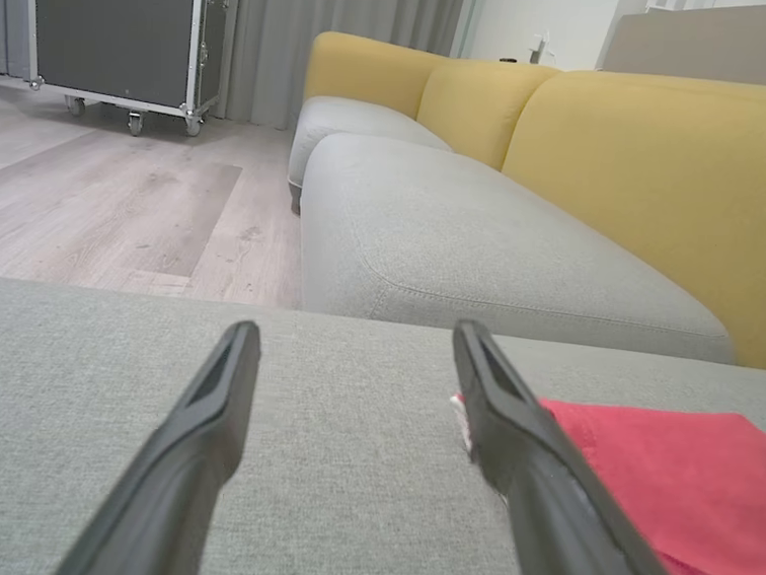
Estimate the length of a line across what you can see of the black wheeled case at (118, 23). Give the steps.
Actual span ≈ 73.8 cm
Edges: (34, 23), (205, 23)
Apparent span = 205 − 34 = 171 px
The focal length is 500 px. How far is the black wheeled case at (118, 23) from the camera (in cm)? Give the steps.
Distance from the camera = focal length × actual span / apparent span = 500 × 73.8 / 171 = 215.8 cm
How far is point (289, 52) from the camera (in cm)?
325.6
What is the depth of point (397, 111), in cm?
242.6
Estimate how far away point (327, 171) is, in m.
1.11
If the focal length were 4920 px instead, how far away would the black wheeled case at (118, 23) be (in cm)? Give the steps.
Distance from the camera = focal length × actual span / apparent span = 4920 × 73.8 / 171 = 2123.4 cm
